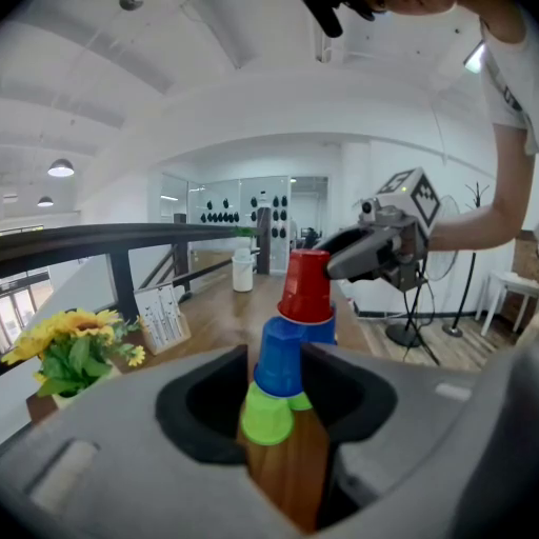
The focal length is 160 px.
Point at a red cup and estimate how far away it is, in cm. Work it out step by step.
Location: (305, 303)
Opposite edges: (305, 250), (305, 323)
Size in pixels = 323 - 250 = 73 px
Physical size ≈ 8.1 cm
Depth = focal length × physical size / size in pixels = 160 × 8.1 / 73 = 17.8 cm
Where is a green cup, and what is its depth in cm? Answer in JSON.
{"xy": [273, 414], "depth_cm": 13.7}
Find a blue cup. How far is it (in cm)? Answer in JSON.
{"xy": [277, 375], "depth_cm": 15.2}
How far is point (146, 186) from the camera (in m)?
2.50
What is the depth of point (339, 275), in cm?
16.6
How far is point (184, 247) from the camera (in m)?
2.28
